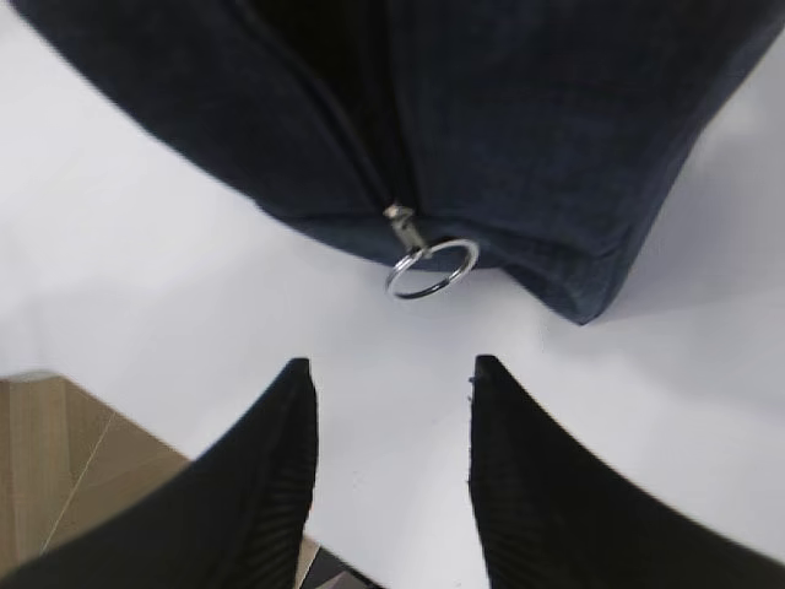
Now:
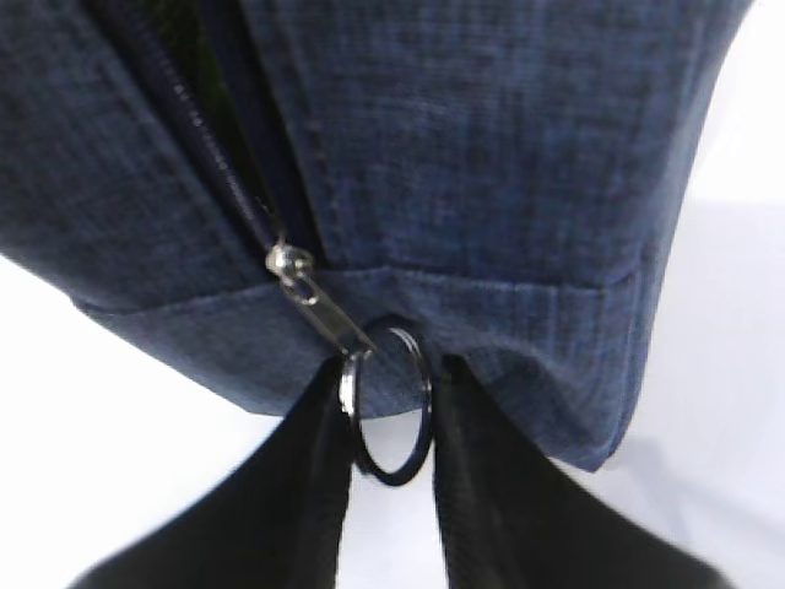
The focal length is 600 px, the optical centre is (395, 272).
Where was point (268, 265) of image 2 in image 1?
[385, 213]
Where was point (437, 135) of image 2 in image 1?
[504, 178]
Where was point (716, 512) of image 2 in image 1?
[656, 365]
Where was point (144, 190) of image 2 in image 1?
[321, 173]
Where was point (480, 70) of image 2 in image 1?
[534, 160]
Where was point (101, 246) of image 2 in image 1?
[287, 194]
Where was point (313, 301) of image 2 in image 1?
[409, 229]
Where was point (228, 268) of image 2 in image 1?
[360, 208]
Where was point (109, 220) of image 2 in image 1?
[297, 184]
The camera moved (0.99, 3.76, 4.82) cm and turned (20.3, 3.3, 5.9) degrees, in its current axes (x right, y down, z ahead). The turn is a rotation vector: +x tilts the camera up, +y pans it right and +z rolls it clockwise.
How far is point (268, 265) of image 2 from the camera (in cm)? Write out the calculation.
Same point in image 1: (385, 213)
Lens distortion: small
With the camera's turn undone = (385, 213) rotated by (-20.3, -3.3, -5.9) degrees = (354, 432)
Shift in y = 432 - 265 = 167 px
Pixels from centre = 432 - 272 = 160 px
Depth = (focal length * move down - pixels from centre * move ahead) / shift = (600 * 3.76 - 160 * 4.82) / 167 = (2256 - 771.2) / 167 = 1484.8 / 167 = 8.9 cm
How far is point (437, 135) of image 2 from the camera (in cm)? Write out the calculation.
Same point in image 1: (504, 178)
Lens distortion: small
With the camera's turn undone = (504, 178) rotated by (-20.3, -3.3, -5.9) degrees = (470, 383)
Shift in y = 383 - 135 = 248 px
Pixels from centre = 383 - 272 = 111 px
Depth = (focal length * move down - pixels from centre * move ahead) / shift = (600 * 3.76 - 111 * 4.82) / 248 = (2256 - 535.02) / 248 = 1720.98 / 248 = 6.9 cm
